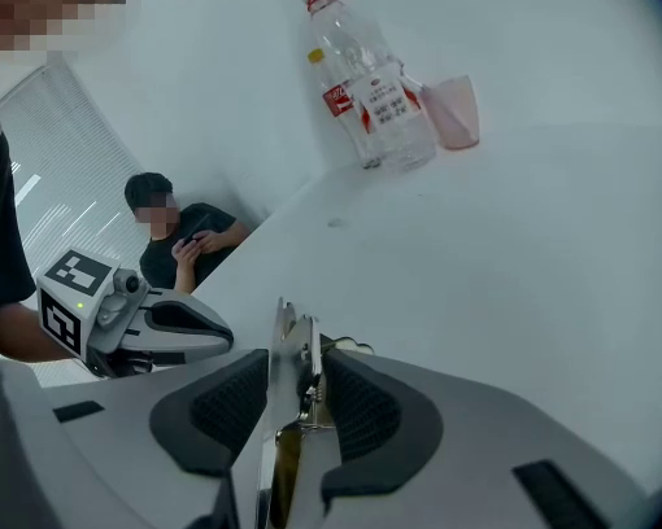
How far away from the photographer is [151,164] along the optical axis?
71.3 cm

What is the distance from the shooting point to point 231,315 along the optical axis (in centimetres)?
23.6

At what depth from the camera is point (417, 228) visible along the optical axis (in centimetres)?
18.7

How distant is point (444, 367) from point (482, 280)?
0.06 m

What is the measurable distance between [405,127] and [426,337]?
0.27 metres

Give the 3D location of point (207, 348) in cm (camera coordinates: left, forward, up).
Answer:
(11.1, 15.0, -7.9)

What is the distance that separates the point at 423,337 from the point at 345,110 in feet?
1.19

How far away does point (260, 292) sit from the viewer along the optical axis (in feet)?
0.80

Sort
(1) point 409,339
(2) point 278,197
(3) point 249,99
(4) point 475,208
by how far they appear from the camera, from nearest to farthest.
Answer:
(1) point 409,339 → (4) point 475,208 → (3) point 249,99 → (2) point 278,197

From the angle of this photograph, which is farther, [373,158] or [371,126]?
[373,158]

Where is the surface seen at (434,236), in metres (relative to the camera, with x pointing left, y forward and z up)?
(-0.093, 0.168, 0.024)

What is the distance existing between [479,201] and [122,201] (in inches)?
53.54

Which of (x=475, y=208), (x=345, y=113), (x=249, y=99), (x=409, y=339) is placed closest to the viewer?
(x=409, y=339)

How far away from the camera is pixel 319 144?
17.23 inches

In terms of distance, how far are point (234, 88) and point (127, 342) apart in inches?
25.16

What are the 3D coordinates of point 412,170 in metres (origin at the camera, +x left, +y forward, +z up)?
(-0.129, 0.281, 0.143)

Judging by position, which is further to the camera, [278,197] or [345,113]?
[278,197]

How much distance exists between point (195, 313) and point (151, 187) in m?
0.76

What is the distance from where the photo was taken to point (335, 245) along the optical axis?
23.7cm

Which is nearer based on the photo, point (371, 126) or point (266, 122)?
point (371, 126)

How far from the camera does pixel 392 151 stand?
0.27 metres

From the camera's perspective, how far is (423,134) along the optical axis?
0.25 metres

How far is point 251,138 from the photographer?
52.5 cm
